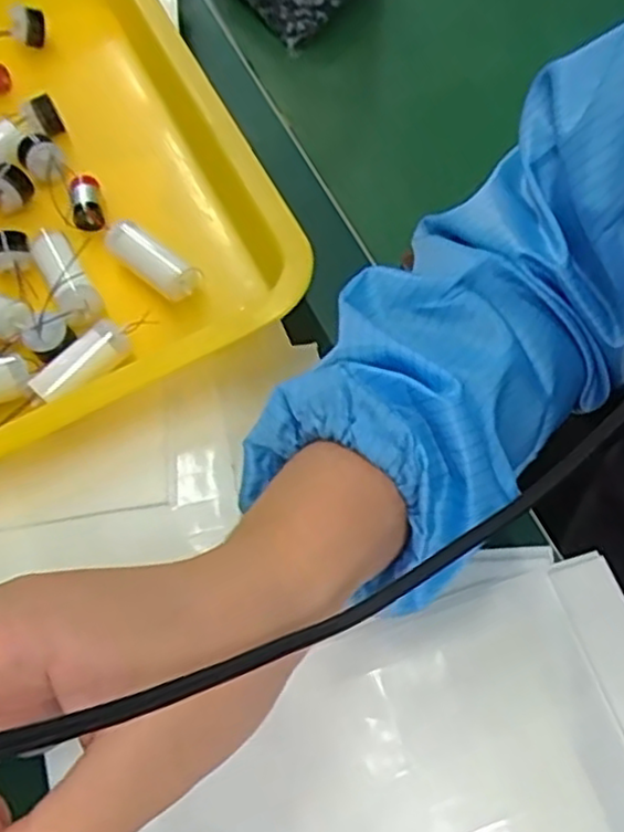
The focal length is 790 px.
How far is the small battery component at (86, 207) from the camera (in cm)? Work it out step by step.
Opposite edges: (82, 175), (91, 233)
True size ~ 3.1 cm
Size in the image = sqrt((91 - 82)**2 + (233 - 175)**2) = 59 px
Distance = focal length * true size / size in the image = 790 * 3.1 / 59 = 41.5 cm
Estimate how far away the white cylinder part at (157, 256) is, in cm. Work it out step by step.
Opposite edges: (109, 228), (193, 293)
True size ~ 5.2 cm
Size in the image = sqrt((193 - 109)**2 + (293 - 228)**2) = 106 px
Distance = focal length * true size / size in the image = 790 * 5.2 / 106 = 38.8 cm
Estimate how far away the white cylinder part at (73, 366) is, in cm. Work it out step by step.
Opposite edges: (38, 398), (124, 332)
True size ~ 5.1 cm
Size in the image = sqrt((124 - 38)**2 + (398 - 332)**2) = 108 px
Distance = focal length * true size / size in the image = 790 * 5.1 / 108 = 37.3 cm
